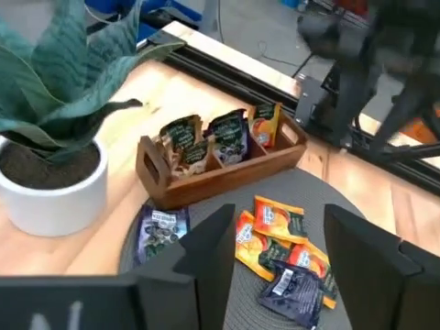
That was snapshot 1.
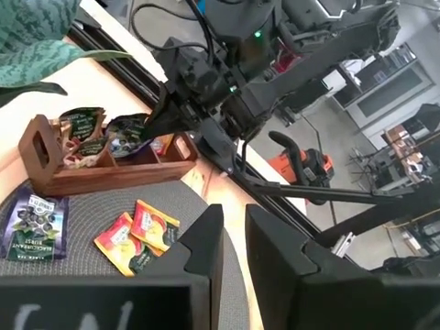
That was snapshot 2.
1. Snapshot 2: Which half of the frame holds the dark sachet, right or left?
Left
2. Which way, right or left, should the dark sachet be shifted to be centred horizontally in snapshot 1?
Left
